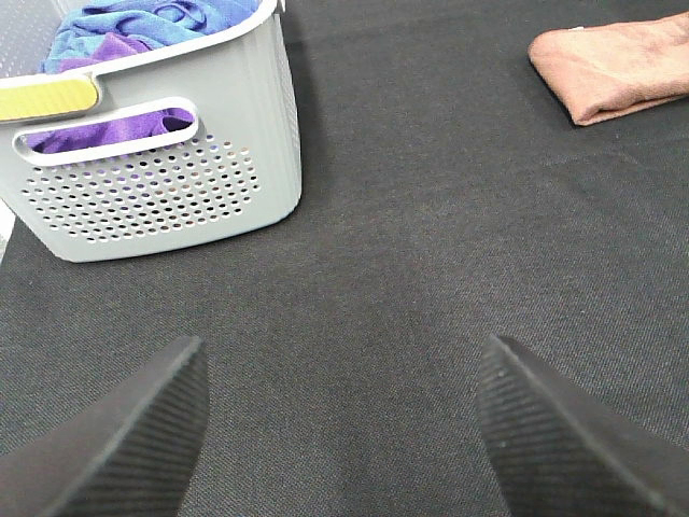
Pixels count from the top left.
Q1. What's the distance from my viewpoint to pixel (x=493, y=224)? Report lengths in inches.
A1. 18.0 inches

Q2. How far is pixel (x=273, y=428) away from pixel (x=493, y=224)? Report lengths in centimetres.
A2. 24.4 centimetres

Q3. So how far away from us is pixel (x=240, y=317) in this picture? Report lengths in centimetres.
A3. 42.2 centimetres

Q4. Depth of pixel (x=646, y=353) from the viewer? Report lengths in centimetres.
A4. 37.1 centimetres

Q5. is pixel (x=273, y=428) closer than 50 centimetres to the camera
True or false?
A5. true

